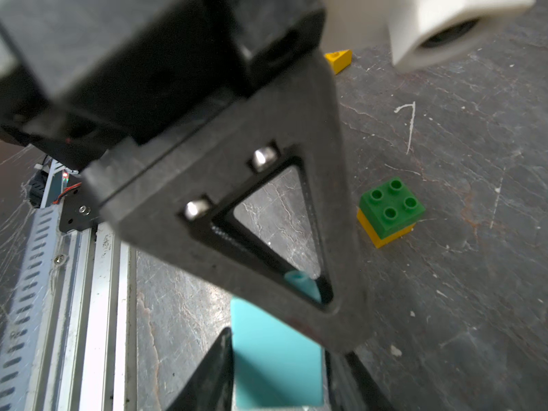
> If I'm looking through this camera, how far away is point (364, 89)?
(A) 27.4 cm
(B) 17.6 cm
A
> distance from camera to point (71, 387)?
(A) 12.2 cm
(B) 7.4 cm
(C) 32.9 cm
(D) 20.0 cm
D
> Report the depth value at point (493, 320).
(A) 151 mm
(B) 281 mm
A
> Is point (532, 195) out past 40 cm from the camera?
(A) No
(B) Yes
A
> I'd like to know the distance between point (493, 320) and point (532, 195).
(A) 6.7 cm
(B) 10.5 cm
B
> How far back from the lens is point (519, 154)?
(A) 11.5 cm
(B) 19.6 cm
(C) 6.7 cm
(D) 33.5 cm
B
